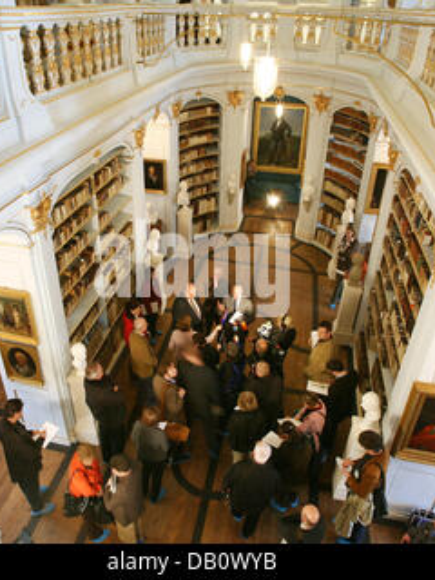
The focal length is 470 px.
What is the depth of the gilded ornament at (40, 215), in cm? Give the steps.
Edges: (42, 197), (41, 231)
Actual span ~ 32.6 cm
Span in the image = sqrt((42 - 41)**2 + (231 - 197)**2) = 34 px
Depth = focal length * actual span / span in the image = 470 * 32.6 / 34 = 450.6 cm
